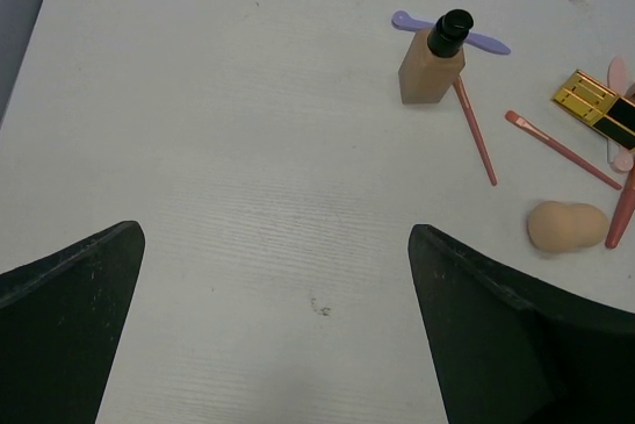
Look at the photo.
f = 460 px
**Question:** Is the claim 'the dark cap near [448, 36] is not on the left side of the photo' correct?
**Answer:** yes

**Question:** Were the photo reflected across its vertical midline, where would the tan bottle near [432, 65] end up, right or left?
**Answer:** left

